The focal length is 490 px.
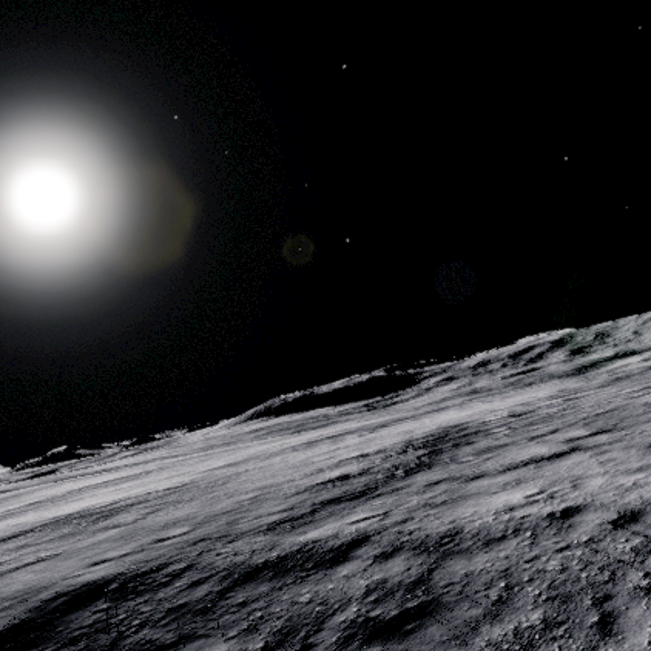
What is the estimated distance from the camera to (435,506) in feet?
36.6

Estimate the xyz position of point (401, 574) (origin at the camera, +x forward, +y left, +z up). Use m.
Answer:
(8.65, -1.32, -4.08)

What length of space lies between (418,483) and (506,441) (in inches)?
159

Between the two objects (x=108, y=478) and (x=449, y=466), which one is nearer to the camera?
(x=449, y=466)

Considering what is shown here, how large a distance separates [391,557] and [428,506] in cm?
230

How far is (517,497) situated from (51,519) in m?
24.0

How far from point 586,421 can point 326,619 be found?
1129 cm

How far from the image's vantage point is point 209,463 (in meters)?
39.0

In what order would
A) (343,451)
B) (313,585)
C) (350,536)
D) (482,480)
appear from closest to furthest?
(313,585) < (350,536) < (482,480) < (343,451)

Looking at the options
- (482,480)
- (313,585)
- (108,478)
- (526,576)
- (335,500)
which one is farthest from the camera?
(108,478)

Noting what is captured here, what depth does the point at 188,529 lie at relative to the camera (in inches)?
620

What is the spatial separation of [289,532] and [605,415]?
35.0ft

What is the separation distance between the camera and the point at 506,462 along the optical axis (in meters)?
13.3

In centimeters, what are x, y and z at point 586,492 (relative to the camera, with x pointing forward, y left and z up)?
(922, -490, -310)

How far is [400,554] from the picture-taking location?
9.30m

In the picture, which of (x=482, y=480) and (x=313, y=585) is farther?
(x=482, y=480)

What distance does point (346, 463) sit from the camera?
65.3ft

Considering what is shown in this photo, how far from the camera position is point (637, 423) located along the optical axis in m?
13.4

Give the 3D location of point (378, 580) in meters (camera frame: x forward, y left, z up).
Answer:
(8.73, -0.95, -4.20)

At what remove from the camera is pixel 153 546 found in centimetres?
1483

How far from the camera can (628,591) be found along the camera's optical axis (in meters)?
6.32

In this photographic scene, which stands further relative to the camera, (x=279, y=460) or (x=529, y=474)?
(x=279, y=460)

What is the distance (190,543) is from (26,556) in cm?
785
